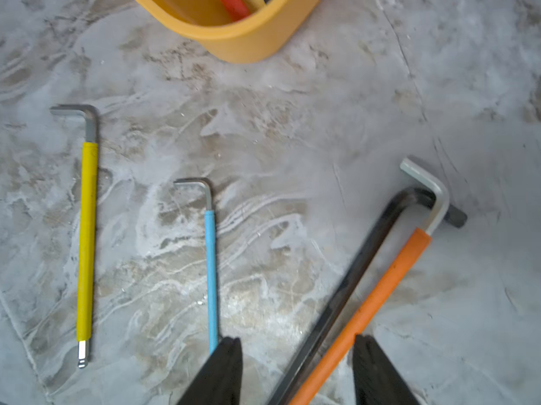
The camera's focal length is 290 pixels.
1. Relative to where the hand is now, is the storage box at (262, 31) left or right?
left
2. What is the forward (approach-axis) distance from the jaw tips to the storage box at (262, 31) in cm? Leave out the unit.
11.3
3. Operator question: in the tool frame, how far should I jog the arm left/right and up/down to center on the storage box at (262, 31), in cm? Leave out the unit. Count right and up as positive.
[-2.1, 8.7]
